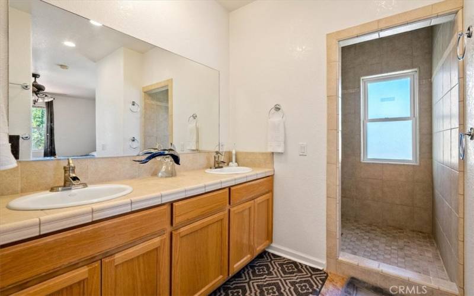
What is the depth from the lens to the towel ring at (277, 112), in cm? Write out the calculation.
Edge pixels: (268, 113), (284, 113)
Physical size across the line of sight ≈ 16.3 cm
Apparent size = 284 - 268 = 16 px
Focal length ≈ 210 px
Depth = focal length × physical size / apparent size = 210 × 16.3 / 16 = 213.9 cm
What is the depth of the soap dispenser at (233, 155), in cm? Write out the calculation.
Edge pixels: (233, 143), (233, 166)
Physical size across the line of sight ≈ 25.8 cm
Apparent size = 166 - 143 = 23 px
Depth = focal length × physical size / apparent size = 210 × 25.8 / 23 = 235.6 cm
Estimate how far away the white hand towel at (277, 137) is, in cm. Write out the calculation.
Edge pixels: (276, 117), (276, 152)
Physical size across the line of sight ≈ 35.4 cm
Apparent size = 152 - 117 = 35 px
Depth = focal length × physical size / apparent size = 210 × 35.4 / 35 = 212.4 cm
